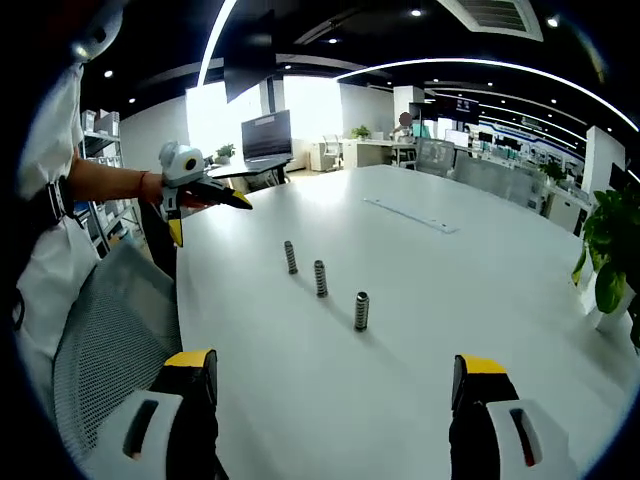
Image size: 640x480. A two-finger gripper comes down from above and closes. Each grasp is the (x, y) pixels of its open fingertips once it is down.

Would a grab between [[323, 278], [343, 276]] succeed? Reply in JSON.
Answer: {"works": false, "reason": "finger_hits_object"}

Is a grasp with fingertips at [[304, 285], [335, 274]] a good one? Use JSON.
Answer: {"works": true}

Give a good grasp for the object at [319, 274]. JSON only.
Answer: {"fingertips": [[306, 274], [336, 285]]}

